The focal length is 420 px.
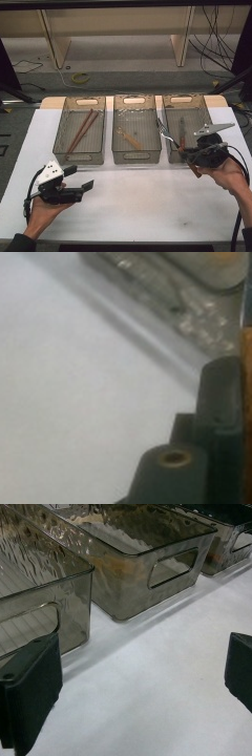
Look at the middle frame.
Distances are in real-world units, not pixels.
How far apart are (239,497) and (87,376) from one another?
196 mm

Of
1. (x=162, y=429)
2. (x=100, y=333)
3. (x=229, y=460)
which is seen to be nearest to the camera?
(x=229, y=460)

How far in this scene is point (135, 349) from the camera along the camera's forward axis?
0.847 feet

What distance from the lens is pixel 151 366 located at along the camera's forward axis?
0.250 metres

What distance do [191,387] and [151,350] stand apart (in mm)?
36

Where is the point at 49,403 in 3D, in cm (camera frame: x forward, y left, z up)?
(25.8, 4.2, -1.4)

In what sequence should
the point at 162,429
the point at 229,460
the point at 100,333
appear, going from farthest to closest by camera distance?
the point at 100,333 > the point at 162,429 > the point at 229,460

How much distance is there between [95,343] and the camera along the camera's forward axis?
0.880 ft

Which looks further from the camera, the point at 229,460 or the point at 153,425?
the point at 153,425

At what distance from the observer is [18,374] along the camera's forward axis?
274 millimetres

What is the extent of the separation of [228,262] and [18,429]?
16.2cm

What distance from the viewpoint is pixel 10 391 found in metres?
0.269

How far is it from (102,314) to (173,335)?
0.166 ft

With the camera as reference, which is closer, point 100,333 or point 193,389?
point 193,389

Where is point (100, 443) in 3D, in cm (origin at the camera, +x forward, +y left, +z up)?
(23.8, 1.2, -3.5)

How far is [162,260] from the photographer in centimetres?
18.6

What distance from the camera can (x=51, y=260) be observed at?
0.311 metres

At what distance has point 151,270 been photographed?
0.212 m

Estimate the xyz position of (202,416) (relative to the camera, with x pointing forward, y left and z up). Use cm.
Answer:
(7.3, -1.3, -0.7)

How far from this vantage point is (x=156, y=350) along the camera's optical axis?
0.832 ft

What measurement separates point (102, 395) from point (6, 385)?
60 millimetres

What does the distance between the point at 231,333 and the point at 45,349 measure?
128 mm
